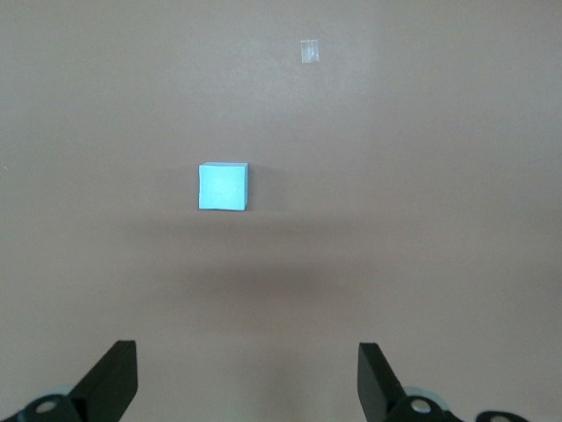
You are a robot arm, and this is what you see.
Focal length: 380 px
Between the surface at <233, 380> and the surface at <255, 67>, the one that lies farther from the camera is the surface at <233, 380>.
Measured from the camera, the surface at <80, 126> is 535 mm away.
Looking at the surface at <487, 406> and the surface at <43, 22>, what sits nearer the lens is the surface at <43, 22>.
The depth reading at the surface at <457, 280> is 610 mm.
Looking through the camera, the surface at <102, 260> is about 583 mm away.
